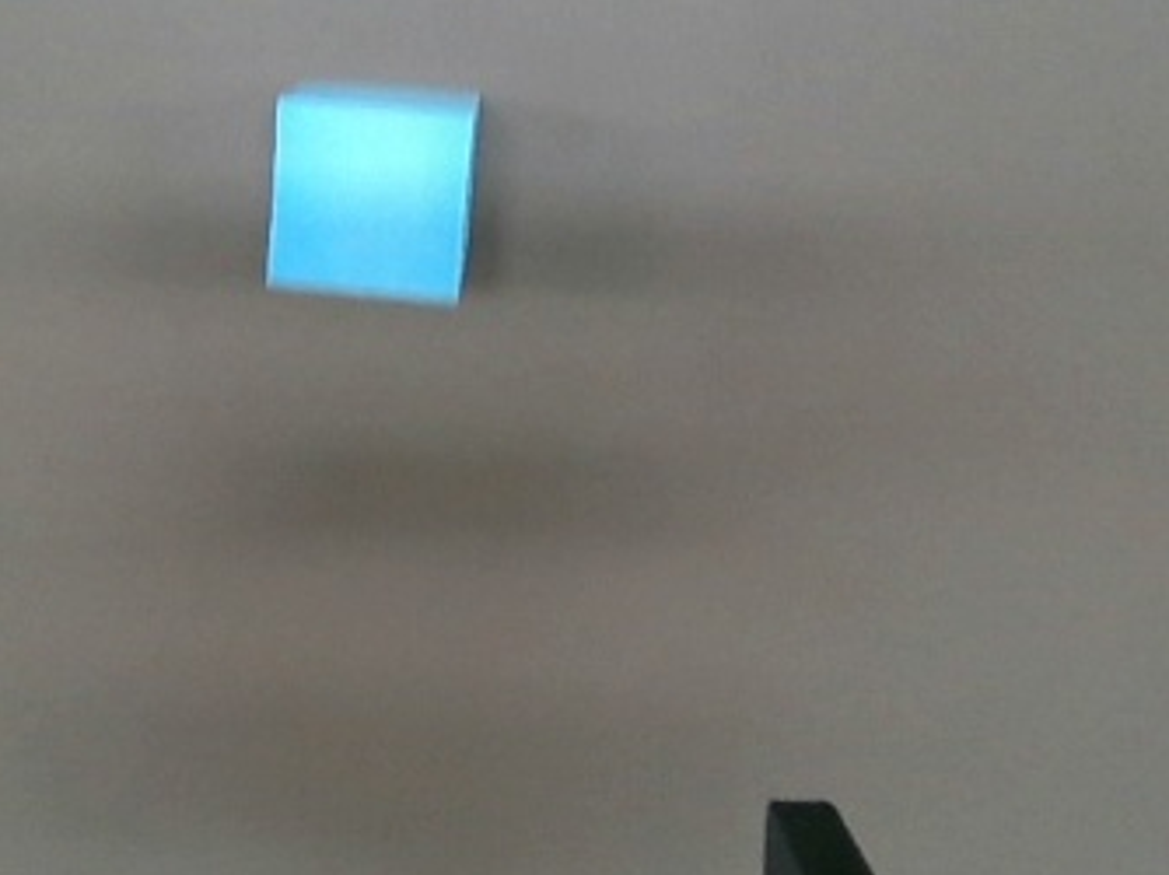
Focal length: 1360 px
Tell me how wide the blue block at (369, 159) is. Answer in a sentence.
It measures about 63 mm.
